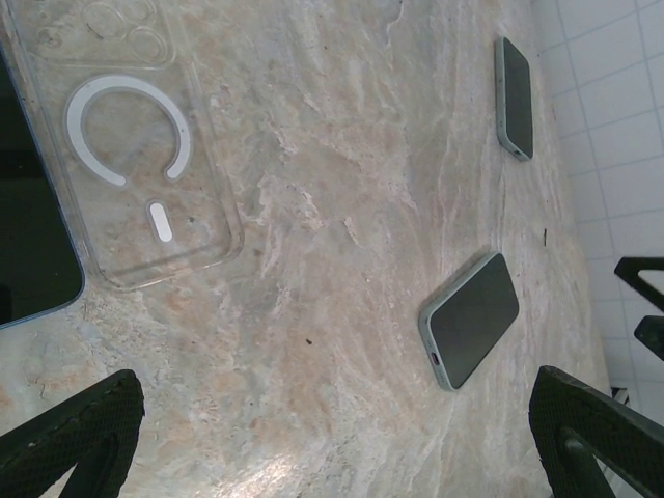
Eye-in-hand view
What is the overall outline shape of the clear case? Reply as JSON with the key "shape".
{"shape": "rounded rectangle"}
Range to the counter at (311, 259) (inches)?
Somewhere near 10.3 inches.
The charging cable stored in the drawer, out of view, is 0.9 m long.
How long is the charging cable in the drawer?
0.9 m
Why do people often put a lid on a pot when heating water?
A lid traps heat, so the water boils sooner and less energy is used.
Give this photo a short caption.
Phones and clear case on stone-look surface
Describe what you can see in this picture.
Your dark gripper fingers reach over a beige and grey stone-patterned surface holding a clear phone case and several dark-screened, phone-like devices, with white tiles at the right.
